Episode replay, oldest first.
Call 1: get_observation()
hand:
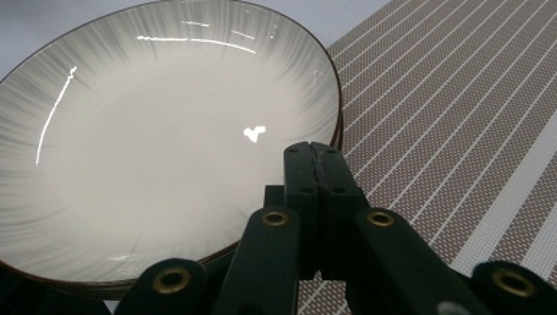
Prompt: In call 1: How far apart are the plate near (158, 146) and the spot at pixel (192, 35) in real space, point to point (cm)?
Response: 8.7cm

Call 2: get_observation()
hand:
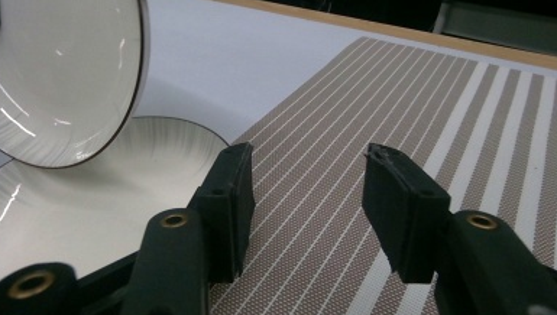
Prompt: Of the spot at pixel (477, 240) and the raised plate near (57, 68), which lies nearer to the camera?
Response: The spot at pixel (477, 240) is closest.

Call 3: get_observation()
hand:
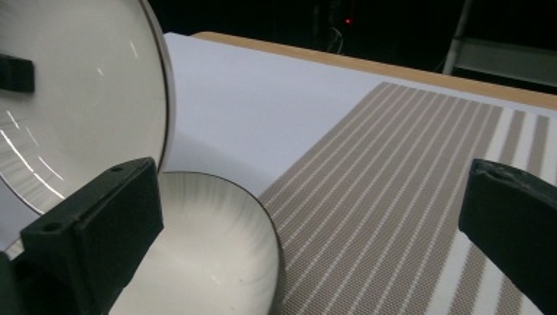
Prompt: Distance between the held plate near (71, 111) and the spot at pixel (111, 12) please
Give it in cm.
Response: I get 7.9cm.

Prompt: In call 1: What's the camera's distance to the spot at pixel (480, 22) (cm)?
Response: Close to 24.9cm.

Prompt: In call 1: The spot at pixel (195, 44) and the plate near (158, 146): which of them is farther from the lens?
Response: The spot at pixel (195, 44), I'd say.

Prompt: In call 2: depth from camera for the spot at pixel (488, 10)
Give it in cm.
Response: The camera is 135.5cm from the spot at pixel (488, 10).

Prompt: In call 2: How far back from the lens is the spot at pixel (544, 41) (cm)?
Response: 127.7cm from the camera.

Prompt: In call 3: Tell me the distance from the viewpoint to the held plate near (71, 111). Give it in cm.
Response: Roughly 22.8cm from the viewpoint.

